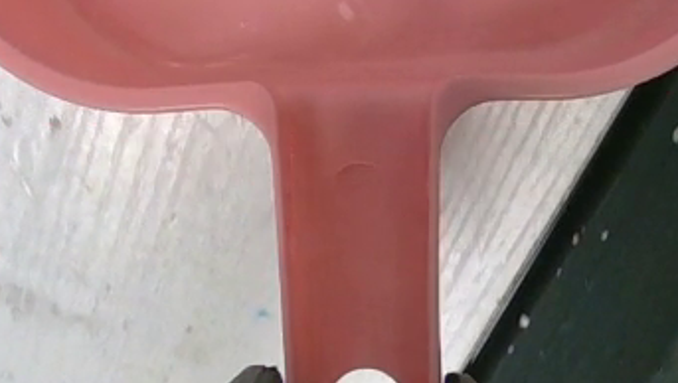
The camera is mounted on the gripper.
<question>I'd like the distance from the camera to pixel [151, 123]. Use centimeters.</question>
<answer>19.7 centimeters</answer>
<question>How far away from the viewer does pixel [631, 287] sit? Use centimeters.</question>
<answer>20.1 centimeters</answer>
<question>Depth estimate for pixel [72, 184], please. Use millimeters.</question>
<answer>203 millimeters</answer>
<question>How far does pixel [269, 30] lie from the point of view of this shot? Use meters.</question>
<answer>0.170 meters</answer>
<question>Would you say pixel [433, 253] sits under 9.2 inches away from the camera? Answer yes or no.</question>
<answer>yes</answer>
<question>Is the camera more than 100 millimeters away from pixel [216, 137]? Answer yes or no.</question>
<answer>yes</answer>
